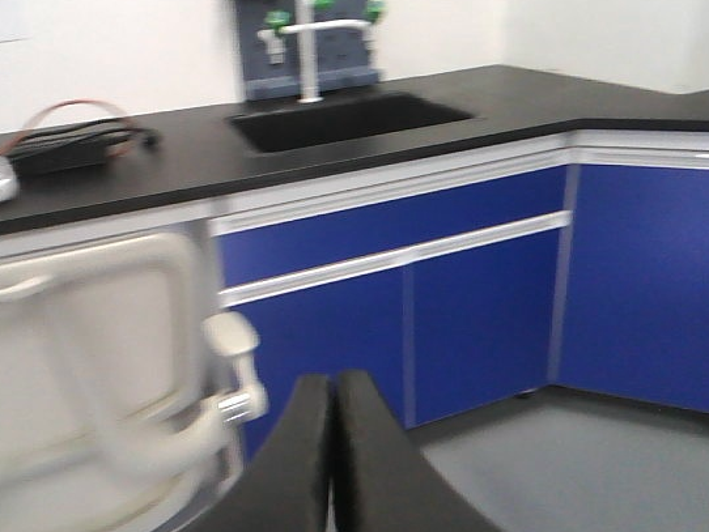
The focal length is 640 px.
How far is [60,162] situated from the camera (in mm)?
1193

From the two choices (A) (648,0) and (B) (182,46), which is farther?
(B) (182,46)

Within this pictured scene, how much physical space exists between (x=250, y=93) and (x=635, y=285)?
1.101m

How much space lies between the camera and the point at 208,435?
81.4 cm

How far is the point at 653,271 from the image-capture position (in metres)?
1.454

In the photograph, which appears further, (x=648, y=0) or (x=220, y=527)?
(x=648, y=0)

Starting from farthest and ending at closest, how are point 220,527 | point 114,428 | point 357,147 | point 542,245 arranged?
point 542,245 → point 357,147 → point 114,428 → point 220,527

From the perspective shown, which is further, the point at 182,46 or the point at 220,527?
the point at 182,46

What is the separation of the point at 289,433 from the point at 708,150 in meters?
1.435

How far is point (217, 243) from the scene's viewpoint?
3.828 ft

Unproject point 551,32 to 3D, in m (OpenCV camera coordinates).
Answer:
(0.556, -0.664, 1.836)

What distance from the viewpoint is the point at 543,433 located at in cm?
161.9

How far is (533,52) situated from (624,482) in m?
1.213

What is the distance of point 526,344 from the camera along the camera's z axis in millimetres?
1582

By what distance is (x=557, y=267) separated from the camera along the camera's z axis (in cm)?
152.5

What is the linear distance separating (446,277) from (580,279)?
349 millimetres

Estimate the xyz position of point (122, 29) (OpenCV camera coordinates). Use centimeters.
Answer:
(-58.5, -59.8, 159.5)

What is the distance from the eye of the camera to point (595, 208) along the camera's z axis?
56.79 inches

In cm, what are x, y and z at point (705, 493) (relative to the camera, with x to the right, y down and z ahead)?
(74.9, 48.7, 141.6)

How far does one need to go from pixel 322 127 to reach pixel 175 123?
36.9 cm

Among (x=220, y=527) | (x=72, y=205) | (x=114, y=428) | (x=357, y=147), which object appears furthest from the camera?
(x=357, y=147)

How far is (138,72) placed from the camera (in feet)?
5.422

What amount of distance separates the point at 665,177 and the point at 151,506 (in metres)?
1.161
